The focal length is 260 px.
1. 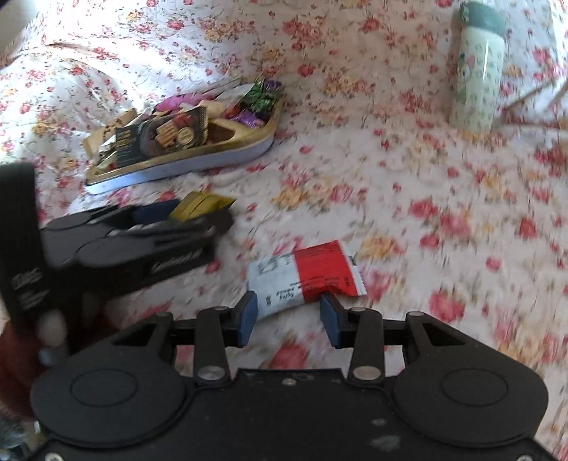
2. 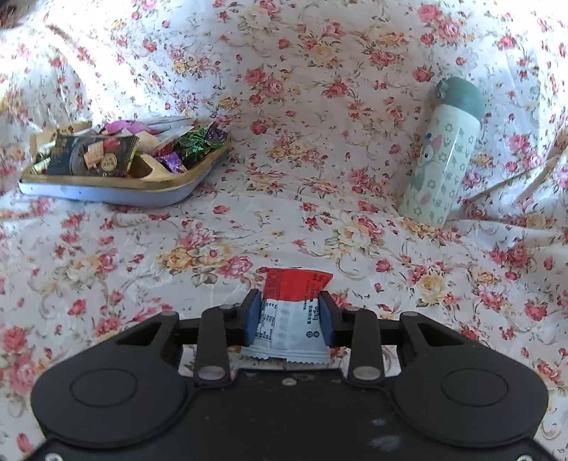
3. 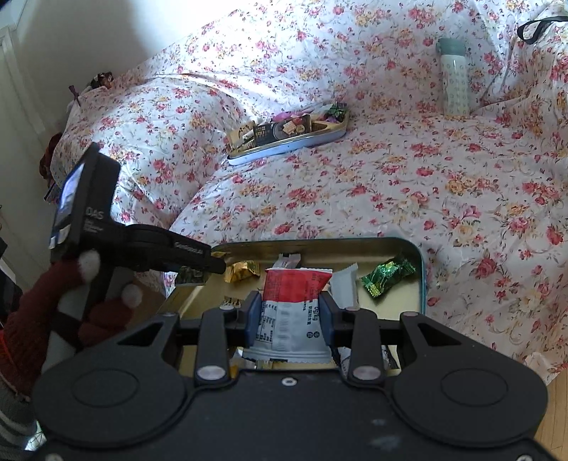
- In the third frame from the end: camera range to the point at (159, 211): 22.1 cm
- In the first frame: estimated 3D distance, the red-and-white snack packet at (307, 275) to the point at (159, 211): 15.1 cm
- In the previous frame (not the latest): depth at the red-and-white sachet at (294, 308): 13.3 cm
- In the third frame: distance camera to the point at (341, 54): 51.7 cm
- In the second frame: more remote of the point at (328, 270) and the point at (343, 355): the point at (328, 270)
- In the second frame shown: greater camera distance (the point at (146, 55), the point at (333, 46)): the point at (146, 55)
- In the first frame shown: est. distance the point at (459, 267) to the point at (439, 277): 2.0 cm
